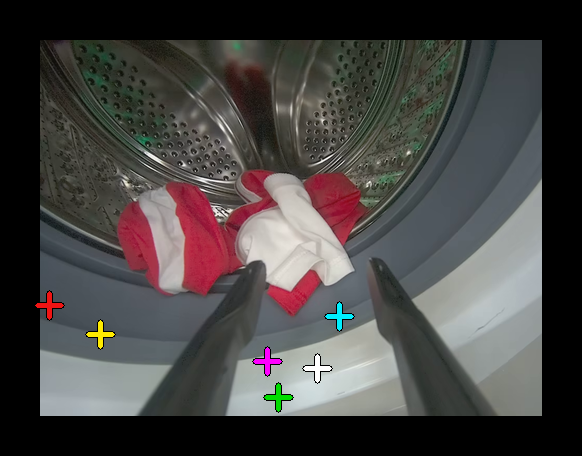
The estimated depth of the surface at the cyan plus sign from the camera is 185 millimeters.
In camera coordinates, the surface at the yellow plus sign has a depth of 178 millimeters.
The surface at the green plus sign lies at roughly 213 millimeters from the camera.
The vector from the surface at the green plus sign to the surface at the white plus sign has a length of 44 millimeters.
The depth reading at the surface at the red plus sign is 178 millimeters.
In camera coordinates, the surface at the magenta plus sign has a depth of 198 millimeters.
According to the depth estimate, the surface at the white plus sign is 205 millimeters from the camera.
